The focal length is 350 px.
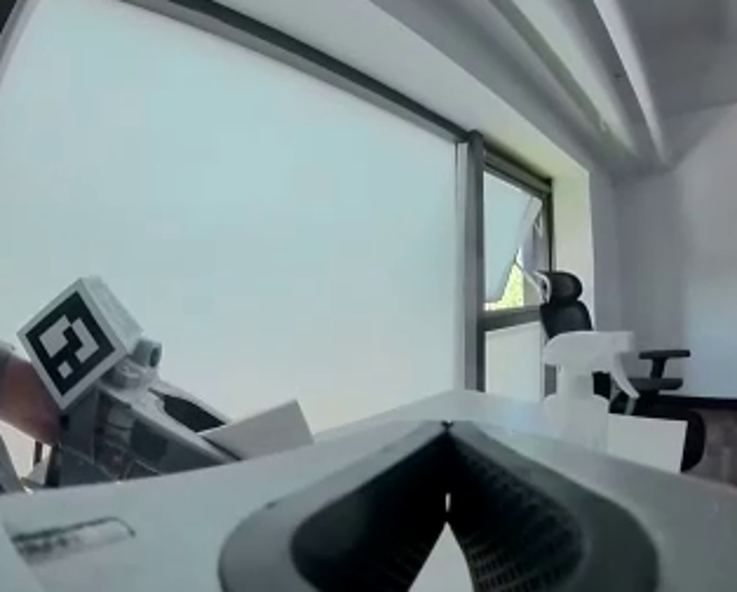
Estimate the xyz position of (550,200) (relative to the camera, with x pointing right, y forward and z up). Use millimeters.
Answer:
(1190, 2069, 613)

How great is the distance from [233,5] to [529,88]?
4.095 feet

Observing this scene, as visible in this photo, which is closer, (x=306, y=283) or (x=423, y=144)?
(x=306, y=283)

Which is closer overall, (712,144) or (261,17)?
(261,17)

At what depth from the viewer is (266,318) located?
3.425 ft

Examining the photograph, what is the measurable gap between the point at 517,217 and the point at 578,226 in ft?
1.323

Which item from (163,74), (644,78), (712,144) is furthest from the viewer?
(712,144)

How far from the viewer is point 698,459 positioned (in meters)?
0.924

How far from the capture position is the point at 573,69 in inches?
45.03

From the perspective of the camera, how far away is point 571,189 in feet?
6.403

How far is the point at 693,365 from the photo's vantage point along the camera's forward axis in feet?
6.820

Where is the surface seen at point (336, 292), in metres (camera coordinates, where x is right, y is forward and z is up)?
(-0.105, 1.189, 0.011)

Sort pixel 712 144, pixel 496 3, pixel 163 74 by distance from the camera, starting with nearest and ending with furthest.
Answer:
pixel 163 74 → pixel 496 3 → pixel 712 144

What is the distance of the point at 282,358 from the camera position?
1.079 metres

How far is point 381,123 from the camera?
49.62 inches

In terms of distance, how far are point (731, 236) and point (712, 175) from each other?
0.522 meters

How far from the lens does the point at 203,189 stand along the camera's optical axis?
905mm

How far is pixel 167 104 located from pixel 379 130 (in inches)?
29.01

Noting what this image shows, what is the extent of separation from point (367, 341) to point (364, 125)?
2.572 ft

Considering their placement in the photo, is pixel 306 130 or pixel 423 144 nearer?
pixel 306 130

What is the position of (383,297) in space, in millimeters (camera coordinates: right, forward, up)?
(55, 1318, -5)

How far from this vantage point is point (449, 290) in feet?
5.104

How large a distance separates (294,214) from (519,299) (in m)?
1.634
